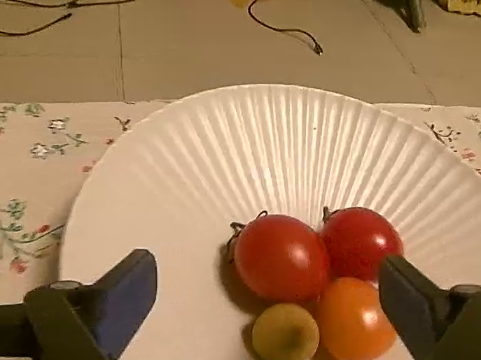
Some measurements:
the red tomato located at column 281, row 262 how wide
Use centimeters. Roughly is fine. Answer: 4 centimeters.
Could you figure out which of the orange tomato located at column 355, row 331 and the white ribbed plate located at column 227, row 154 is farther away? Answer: The white ribbed plate.
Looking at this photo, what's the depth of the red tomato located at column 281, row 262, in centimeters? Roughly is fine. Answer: 20 centimeters.
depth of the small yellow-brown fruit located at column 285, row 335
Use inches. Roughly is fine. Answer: 7 inches.
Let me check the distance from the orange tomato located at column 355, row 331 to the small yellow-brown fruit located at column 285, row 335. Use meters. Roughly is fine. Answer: 0.03 meters.
